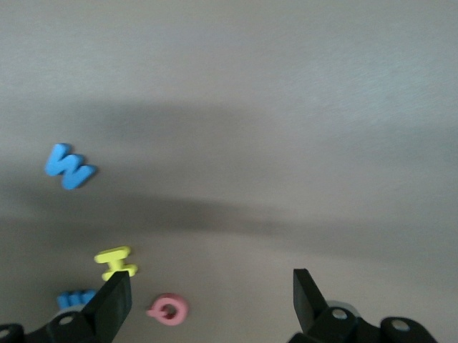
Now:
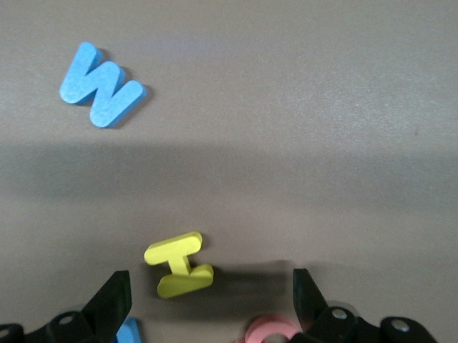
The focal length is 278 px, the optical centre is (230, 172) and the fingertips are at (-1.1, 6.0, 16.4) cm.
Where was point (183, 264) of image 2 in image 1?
[117, 263]
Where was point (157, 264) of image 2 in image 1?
[101, 263]
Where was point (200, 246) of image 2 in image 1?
[129, 253]
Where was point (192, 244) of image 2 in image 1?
[122, 254]
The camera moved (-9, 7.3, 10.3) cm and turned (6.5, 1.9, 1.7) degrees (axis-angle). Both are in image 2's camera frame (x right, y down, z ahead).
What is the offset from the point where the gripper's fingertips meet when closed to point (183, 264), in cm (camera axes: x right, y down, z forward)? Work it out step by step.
In image 1: (117, 263)
Lens distortion: small
Corrected for the turn = (117, 263) rotated by (-6.5, -1.9, -1.7) degrees = (104, 305)
Shift in x = 104 − 183 = -79 px
Pixels from centre = 104 − 230 = -126 px
Depth = (focal length × move right − pixels from centre × move ahead) / shift = (278 × (-9) − (-126) × 10.3) / (-79) = (-2502 − (-1297.8)) / (-79) = -1204.2 / (-79) = 15.2 cm
Right of the camera = (x − centre x) × depth / focal length = (183 − 230) × 15.2 / 278 = -2.6 cm
Down from the camera = (y − centre y) × depth / focal length = (264 − 172) × 15.2 / 278 = 5.0 cm
Offset = (right, down, depth) − fingertips = (-2.6, 5.0, 15.2) − (-1.1, 6.0, 16.4) = (-1.5, -1.0, -1.2) cm
Between the fingers? maybe
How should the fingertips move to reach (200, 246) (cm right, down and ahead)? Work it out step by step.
In image 1: (129, 253)
Lens distortion: small
Corrected for the turn = (129, 253) rotated by (-6.5, -1.9, -1.7) degrees = (117, 293)
Shift in x = 117 − 200 = -83 px
Pixels from centre = 117 − 230 = -113 px
Depth = (focal length × move right − pixels from centre × move ahead) / shift = (278 × (-9) − (-113) × 10.3) / (-83) = (-2502 − (-1163.9)) / (-83) = -1338.1 / (-83) = 16.1 cm
Right of the camera = (x − centre x) × depth / focal length = (200 − 230) × 16.1 / 278 = -1.7 cm
Down from the camera = (y − centre y) × depth / focal length = (246 − 172) × 16.1 / 278 = 4.3 cm
Offset = (right, down, depth) − fingertips = (-1.7, 4.3, 16.1) − (-1.1, 6.0, 16.4) = (-0.6, -1.7, -0.3) cm
Between the fingers? maybe
